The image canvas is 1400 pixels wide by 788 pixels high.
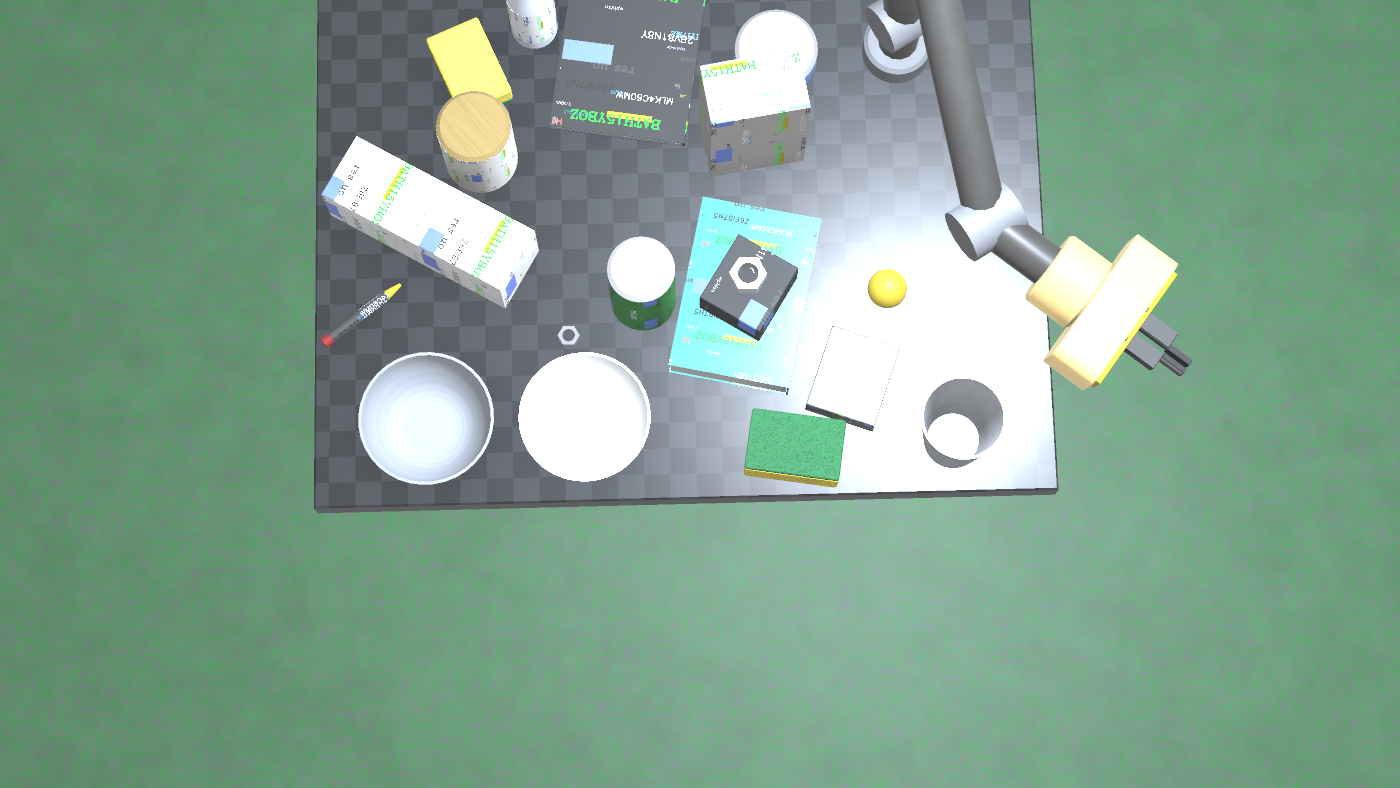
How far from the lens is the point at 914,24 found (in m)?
2.52

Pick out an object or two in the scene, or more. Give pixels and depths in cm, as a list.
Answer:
- can (477, 141): 251.0 cm
- nut (750, 264): 251.0 cm

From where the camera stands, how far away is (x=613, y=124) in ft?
8.60

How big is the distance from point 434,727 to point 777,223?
945 millimetres

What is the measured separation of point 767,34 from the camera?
8.580ft

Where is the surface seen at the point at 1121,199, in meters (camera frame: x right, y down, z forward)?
(0.552, -0.255, 3.342)

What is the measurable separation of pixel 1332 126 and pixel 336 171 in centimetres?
145.9

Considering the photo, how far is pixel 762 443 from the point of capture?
2515mm

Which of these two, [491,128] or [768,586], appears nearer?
[491,128]

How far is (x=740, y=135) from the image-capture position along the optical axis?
250.4 cm

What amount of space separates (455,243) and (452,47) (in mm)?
226

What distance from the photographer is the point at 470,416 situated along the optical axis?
255.2 cm

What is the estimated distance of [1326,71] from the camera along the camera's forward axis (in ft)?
11.10

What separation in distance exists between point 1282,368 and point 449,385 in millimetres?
1245

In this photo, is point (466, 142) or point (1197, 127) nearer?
point (466, 142)

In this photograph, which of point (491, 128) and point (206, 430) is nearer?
point (491, 128)

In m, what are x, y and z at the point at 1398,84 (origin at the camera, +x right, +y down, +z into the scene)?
(0.925, -0.410, 3.378)

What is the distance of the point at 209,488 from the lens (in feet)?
10.67
